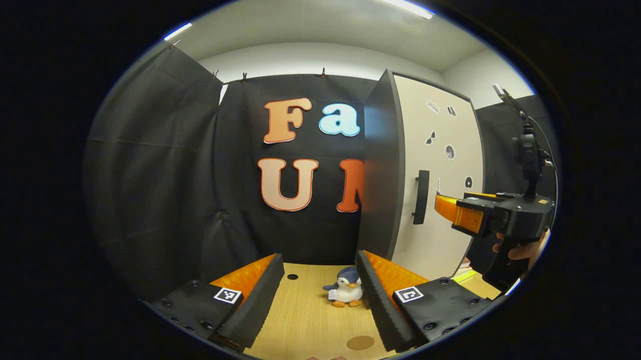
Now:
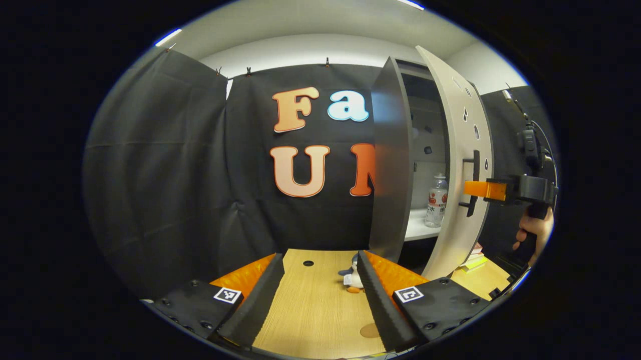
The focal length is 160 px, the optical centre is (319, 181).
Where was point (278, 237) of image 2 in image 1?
[262, 249]
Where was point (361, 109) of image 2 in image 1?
[352, 124]
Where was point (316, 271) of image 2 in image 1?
[300, 284]
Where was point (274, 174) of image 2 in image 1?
[261, 186]
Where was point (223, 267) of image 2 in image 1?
[206, 274]
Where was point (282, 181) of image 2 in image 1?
[268, 194]
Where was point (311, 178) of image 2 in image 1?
[298, 192]
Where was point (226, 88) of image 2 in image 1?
[220, 93]
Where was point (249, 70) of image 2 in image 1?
[245, 76]
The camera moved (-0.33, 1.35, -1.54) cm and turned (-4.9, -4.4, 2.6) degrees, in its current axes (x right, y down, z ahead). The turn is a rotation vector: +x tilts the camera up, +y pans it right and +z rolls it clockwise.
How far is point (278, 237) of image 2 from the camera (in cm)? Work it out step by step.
Match in image 1: (262, 249)
Lens distortion: too large to triangulate
Estimated depth ≈ 96.4 cm
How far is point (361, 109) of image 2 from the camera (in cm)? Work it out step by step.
Match in image 1: (352, 124)
Lens distortion: too large to triangulate
Estimated depth ≈ 84.6 cm
